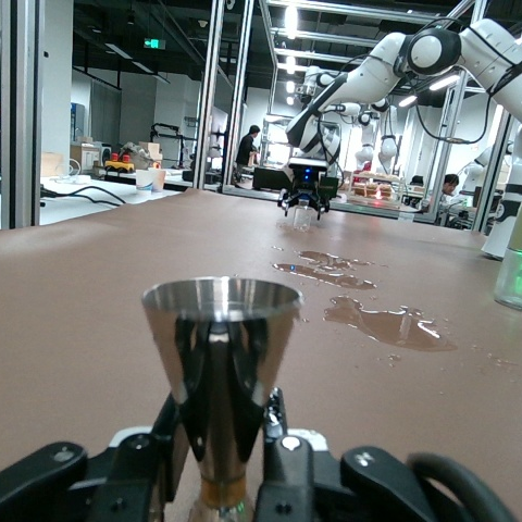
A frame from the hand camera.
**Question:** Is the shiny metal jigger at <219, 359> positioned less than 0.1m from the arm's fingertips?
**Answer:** yep

